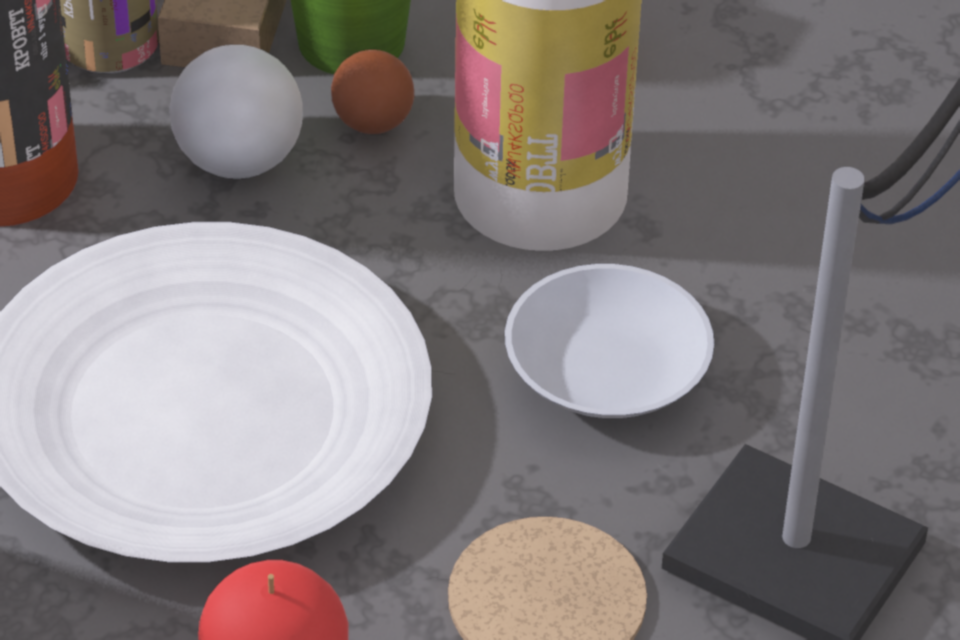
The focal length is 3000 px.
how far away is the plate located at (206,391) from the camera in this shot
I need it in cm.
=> 141 cm.
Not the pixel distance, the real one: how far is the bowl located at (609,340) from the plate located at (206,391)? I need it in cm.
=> 19 cm.
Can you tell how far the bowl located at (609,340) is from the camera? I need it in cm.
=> 144 cm.
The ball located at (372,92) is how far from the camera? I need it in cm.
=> 151 cm.
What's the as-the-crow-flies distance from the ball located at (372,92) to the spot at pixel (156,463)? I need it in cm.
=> 24 cm.
